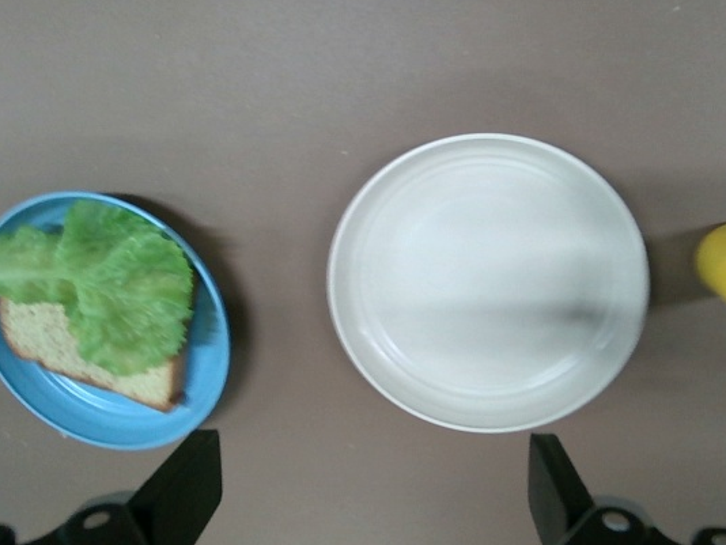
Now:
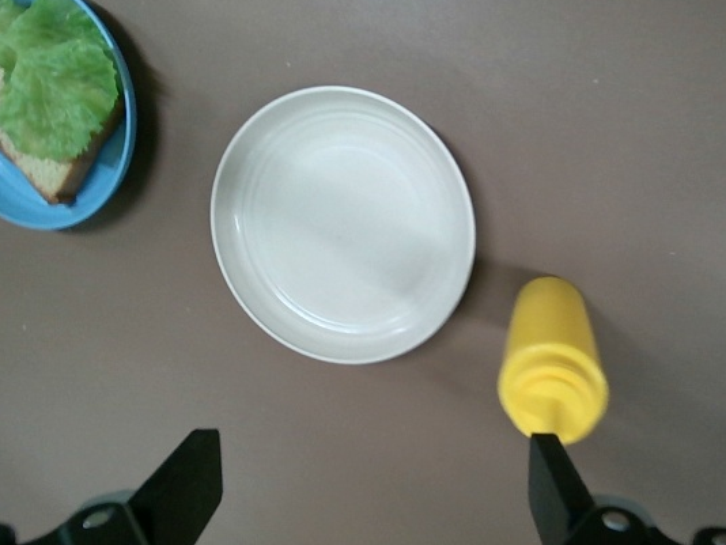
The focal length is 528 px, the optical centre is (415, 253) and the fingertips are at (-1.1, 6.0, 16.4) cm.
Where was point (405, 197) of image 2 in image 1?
[531, 221]
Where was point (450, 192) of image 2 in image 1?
[581, 192]
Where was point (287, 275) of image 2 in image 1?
[443, 361]
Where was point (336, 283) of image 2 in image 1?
[498, 343]
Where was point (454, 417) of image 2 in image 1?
[684, 416]
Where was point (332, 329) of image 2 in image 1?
[517, 391]
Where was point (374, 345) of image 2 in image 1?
[572, 386]
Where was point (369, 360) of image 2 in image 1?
[577, 404]
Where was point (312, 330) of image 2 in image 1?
[497, 403]
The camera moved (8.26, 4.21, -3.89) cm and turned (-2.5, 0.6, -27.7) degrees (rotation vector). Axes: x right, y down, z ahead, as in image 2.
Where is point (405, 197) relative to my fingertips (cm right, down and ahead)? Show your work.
Match in image 1: (531, 221)
Lens distortion: small
Without the rotation = (531, 221) rotated by (2.5, -0.6, 27.7) degrees = (533, 255)
Disparity in x = 533 - 405 = 128 px
Pixels from centre = 533 - 415 = 118 px
Depth = (focal length * move right - pixels from centre * move ahead) / disparity = (528 * 8.26 - 118 * (-3.89)) / 128 = (4361.28 - (-459.02)) / 128 = 4820.3 / 128 = 37.7 cm
Right of the camera = (x - centre x) * depth / focal length = (405 - 415) * 37.7 / 528 = -0.7 cm
Down from the camera = (y - centre y) * depth / focal length = (197 - 253) * 37.7 / 528 = -4.0 cm
Offset = (right, down, depth) - fingertips = (-0.7, -4.0, 37.7) - (-1.1, 6.0, 16.4) = (0.4, -10.0, 21.3) cm
Between the fingers? no
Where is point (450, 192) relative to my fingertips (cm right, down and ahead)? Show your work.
Match in image 1: (581, 192)
Lens distortion: small
Without the rotation = (581, 192) rotated by (2.5, -0.6, 27.7) degrees = (590, 253)
Disparity in x = 590 - 450 = 140 px
Pixels from centre = 590 - 415 = 175 px
Depth = (focal length * move right - pixels from centre * move ahead) / disparity = (528 * 8.26 - 175 * (-3.89)) / 140 = (4361.28 - (-680.75)) / 140 = 5042.03 / 140 = 36.0 cm
Right of the camera = (x - centre x) * depth / focal length = (450 - 415) * 36.0 / 528 = 2.4 cm
Down from the camera = (y - centre y) * depth / focal length = (192 - 253) * 36.0 / 528 = -4.2 cm
Offset = (right, down, depth) - fingertips = (2.4, -4.2, 36.0) - (-1.1, 6.0, 16.4) = (3.5, -10.2, 19.6) cm
Between the fingers? no
